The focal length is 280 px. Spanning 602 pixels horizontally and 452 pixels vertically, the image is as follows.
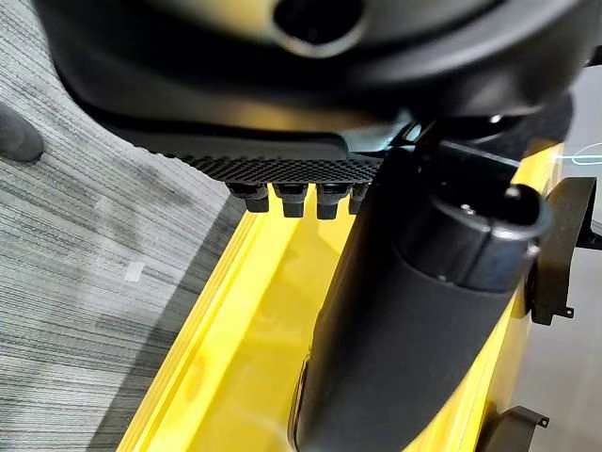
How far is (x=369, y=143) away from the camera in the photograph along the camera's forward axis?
2.63 inches

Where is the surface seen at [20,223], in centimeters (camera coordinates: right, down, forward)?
(-46.1, -2.0, 43.6)

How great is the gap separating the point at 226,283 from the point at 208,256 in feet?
0.645

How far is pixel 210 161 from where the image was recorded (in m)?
0.080

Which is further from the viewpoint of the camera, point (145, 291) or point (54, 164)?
point (145, 291)

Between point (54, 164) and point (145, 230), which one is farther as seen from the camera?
point (145, 230)

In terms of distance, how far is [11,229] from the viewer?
430 mm

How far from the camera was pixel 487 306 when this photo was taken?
6.2cm

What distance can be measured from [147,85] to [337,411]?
0.309 feet

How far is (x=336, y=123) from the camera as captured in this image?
2.43 inches

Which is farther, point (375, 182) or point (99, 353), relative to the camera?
point (99, 353)

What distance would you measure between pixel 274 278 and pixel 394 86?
1.803 feet

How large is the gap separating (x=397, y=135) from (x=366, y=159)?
0.046ft

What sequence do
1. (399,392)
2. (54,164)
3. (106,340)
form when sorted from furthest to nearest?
(106,340) > (54,164) > (399,392)

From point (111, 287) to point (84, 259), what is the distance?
2.86 inches

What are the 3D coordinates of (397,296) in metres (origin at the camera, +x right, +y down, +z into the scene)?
(0.019, 0.013, 0.064)

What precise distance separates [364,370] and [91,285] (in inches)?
24.26

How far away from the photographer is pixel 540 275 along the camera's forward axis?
35.2 cm

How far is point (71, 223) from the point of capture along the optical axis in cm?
48.2

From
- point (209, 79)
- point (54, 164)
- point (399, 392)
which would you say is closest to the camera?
point (209, 79)

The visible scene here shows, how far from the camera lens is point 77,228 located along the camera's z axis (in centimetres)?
49.0

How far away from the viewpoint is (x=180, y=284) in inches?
25.21

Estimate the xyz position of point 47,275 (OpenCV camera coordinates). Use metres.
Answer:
(-0.450, 0.066, 0.472)
